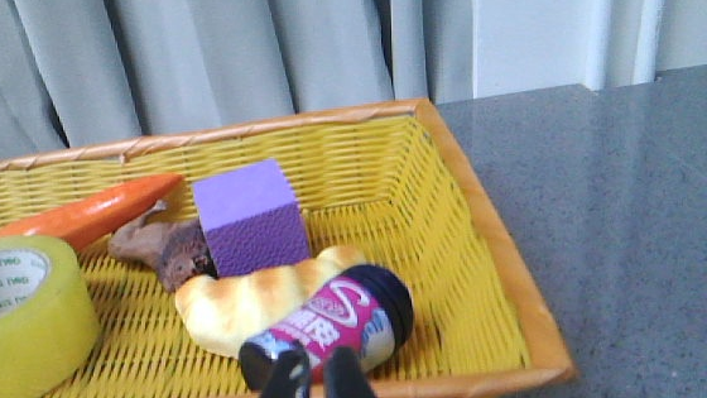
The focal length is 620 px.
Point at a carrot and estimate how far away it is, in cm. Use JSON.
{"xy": [80, 221], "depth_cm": 44.0}
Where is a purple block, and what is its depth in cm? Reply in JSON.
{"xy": [250, 219], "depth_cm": 36.4}
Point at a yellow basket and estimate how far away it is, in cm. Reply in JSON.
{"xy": [385, 183], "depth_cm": 45.5}
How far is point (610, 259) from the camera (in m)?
0.383
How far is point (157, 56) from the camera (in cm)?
62.6
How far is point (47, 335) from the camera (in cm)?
33.7
